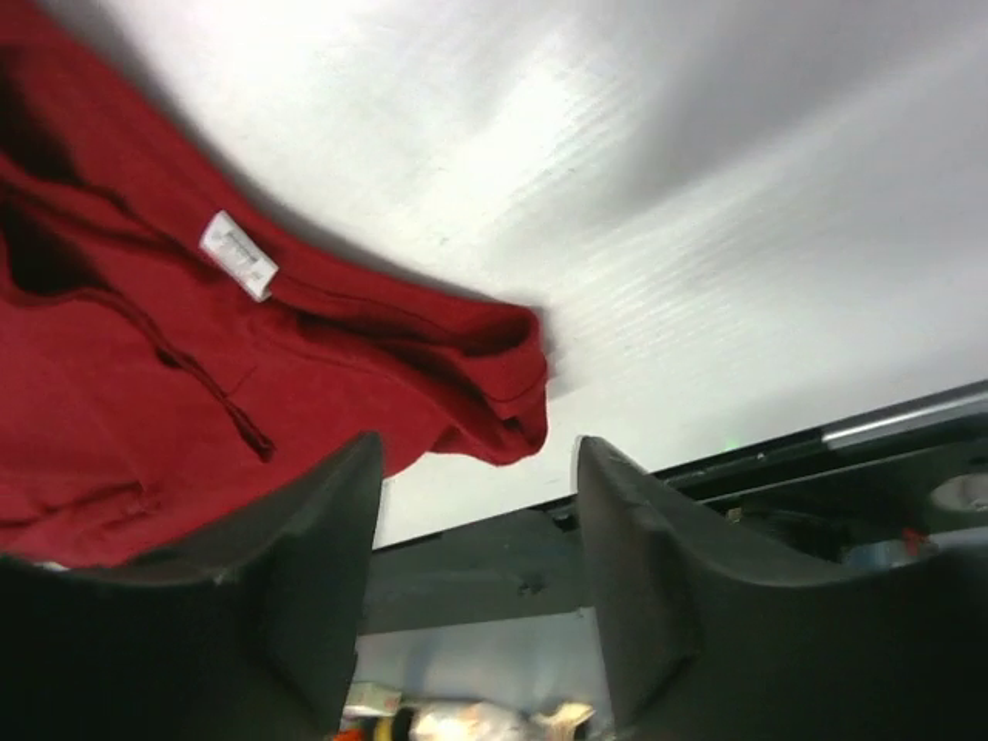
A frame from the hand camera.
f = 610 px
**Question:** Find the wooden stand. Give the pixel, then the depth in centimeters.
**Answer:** I don't see a wooden stand.

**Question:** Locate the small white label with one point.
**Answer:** column 240, row 255

